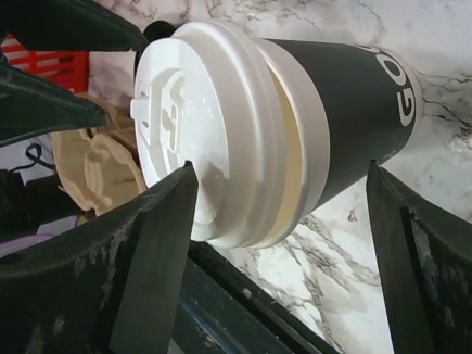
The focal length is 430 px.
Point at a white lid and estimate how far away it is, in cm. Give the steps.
Position in the image: (204, 104)
Endpoints: (190, 23), (231, 246)
Size in pixels = √((231 - 190)² + (246 - 23)²) = 227 px
True size ≈ 8.0 cm
Depth = focal length · true size / size in pixels = 430 · 8.0 / 227 = 15.2 cm
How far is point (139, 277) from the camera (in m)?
0.093
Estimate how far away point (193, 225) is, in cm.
15.4
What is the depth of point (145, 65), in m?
0.170
